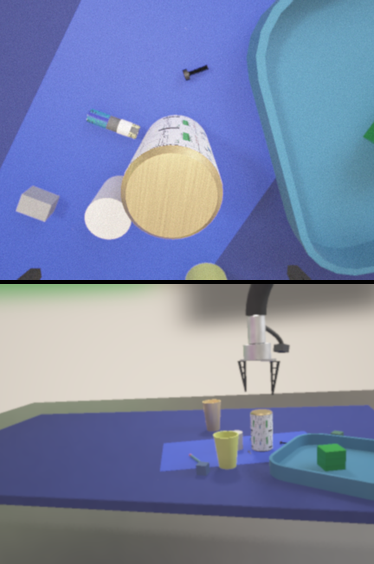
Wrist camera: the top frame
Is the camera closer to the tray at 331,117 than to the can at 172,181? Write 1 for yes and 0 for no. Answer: 0
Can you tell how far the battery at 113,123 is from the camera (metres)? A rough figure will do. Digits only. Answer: 0.28
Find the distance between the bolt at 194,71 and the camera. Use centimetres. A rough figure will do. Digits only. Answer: 27
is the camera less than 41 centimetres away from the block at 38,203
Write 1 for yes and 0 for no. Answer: 1
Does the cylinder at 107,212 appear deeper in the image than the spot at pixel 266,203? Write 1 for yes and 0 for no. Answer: 0
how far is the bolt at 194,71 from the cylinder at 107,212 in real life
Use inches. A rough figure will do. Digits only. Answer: 6
